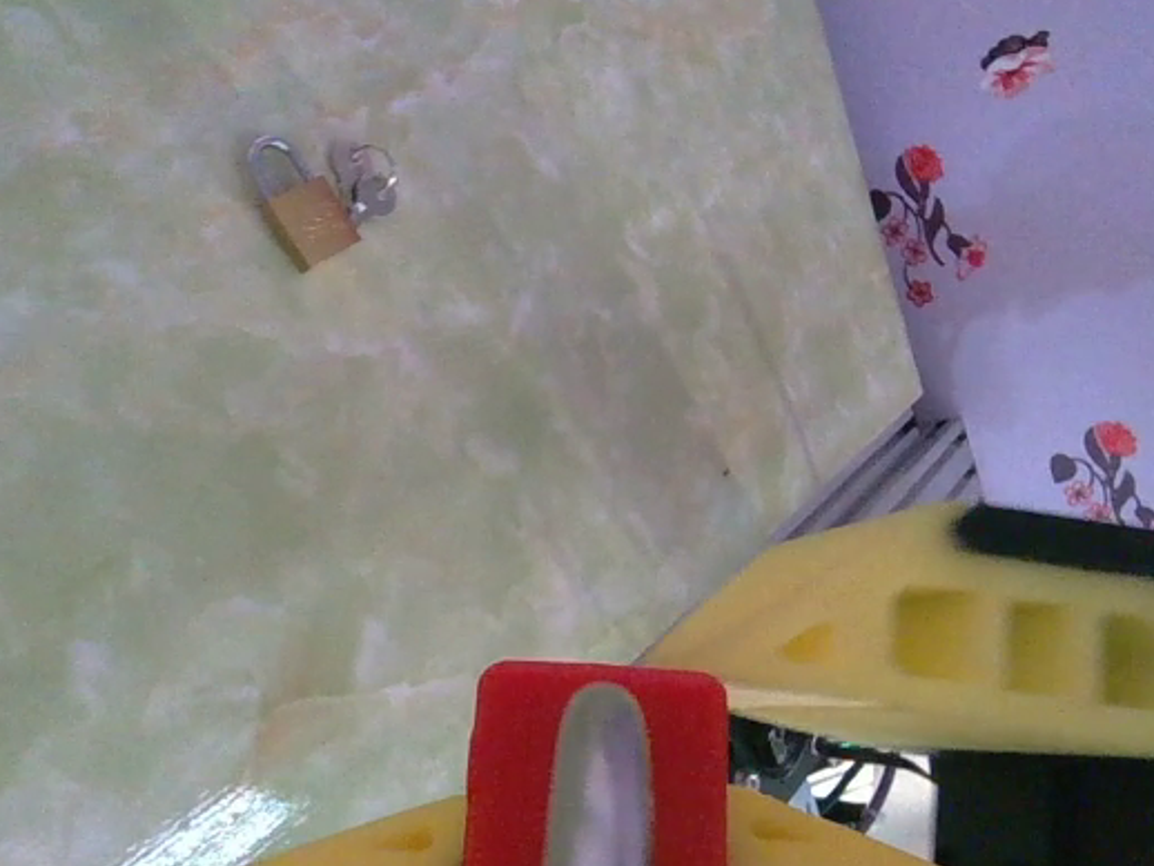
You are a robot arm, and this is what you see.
Operator: Would it be false to say the red block near <522, 697> is to the left of the brass padlock near <310, 219> from the camera's view?
Robot: Yes.
Operator: Is it correct to say that the red block near <522, 697> sits farther from the camera than the brass padlock near <310, 219>?
Robot: No.
Operator: Would a person facing the camera need to reach to their right to get the brass padlock near <310, 219>?
Robot: Yes.
Operator: At a constant speed, which of the brass padlock near <310, 219> or the red block near <522, 697> would the camera reach sooner if heading straight for it?
Robot: The red block.
